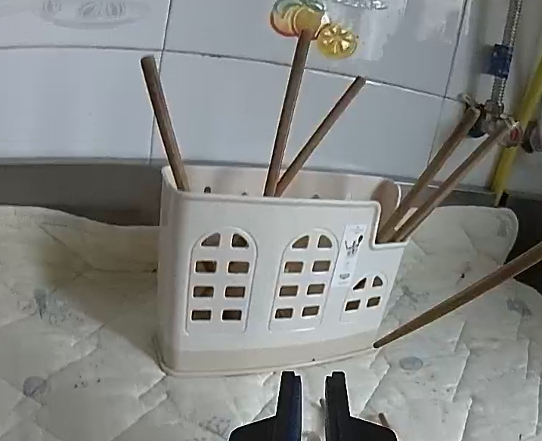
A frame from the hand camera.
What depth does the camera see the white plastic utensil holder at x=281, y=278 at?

About 327 mm.

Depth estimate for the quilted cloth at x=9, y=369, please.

About 298 mm.

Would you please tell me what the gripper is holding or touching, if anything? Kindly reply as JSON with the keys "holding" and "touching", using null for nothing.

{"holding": null, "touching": null}

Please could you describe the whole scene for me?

A surface covered with a pale quilted cloth sits against a wall of white tiles decorated with fruit stickers, with a yellow pipe and a metal hose on the right. A white holder with window-shaped cutouts stands on the cloth with several wooden sticks in it, and another stick extends in from the right beside it. The dark tips of a gripper are visible at the bottom edge.

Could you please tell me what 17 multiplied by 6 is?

17 multiplied by 6 is 102.

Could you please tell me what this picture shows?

The picture shows a white plastic utensil holder with wooden sticks that look like chopsticks in it, standing on a quilted cloth in front of a tiled wall.

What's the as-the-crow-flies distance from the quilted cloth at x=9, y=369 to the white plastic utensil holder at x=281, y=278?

About 219 mm.

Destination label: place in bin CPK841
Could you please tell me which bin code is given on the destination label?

The bin code given is CPK841.

